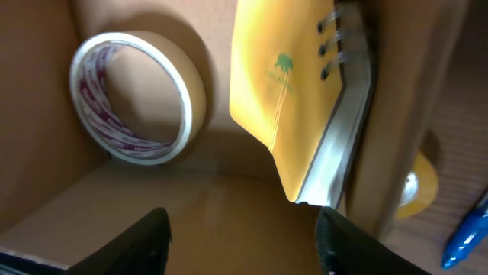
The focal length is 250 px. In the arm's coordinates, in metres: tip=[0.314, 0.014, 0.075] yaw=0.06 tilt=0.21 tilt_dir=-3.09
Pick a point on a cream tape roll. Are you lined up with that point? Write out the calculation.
Cream tape roll: pixel (145, 152)
Going straight down, the gripper lands at: (269, 134)
Offset right in the picture ≈ -0.090 m
Offset up in the picture ≈ -0.018 m
Picture right, in the arm's axes = (cos(yaw), sin(yaw)) = (cos(0.06), sin(0.06)) = (0.998, 0.060)
Picture up, in the arm's axes = (-sin(yaw), cos(yaw)) = (-0.060, 0.998)
Move = offset right · picture right + offset up · picture up = -0.090 · (0.998, 0.060) + (-0.018) · (-0.060, 0.998) = (-0.089, -0.023) m
New position = tip + move = (0.314, 0.014) + (-0.089, -0.023) = (0.225, -0.009) m
Distance to move = √((-0.089)² + (-0.023)²) = 0.092 m
Lined up (within 0.02 m)? 0.092 ≥ 0.02, so no
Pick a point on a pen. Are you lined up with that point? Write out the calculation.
Pen: pixel (470, 234)
Going straight down, the gripper lands at: (269, 134)
Offset right in the picture ≈ 0.138 m
Offset up in the picture ≈ -0.055 m
Picture right, in the arm's axes = (cos(yaw), sin(yaw)) = (cos(0.06), sin(0.06)) = (0.998, 0.060)
Picture up, in the arm's axes = (-sin(yaw), cos(yaw)) = (-0.060, 0.998)
Move = offset right · picture right + offset up · picture up = 0.138 · (0.998, 0.060) + (-0.055) · (-0.060, 0.998) = (0.141, -0.047) m
New position = tip + move = (0.314, 0.014) + (0.141, -0.047) = (0.455, -0.033) m
Distance to move = √(0.141² + (-0.047)²) = 0.149 m
Lined up (within 0.02 m)? 0.149 ≥ 0.02, so no
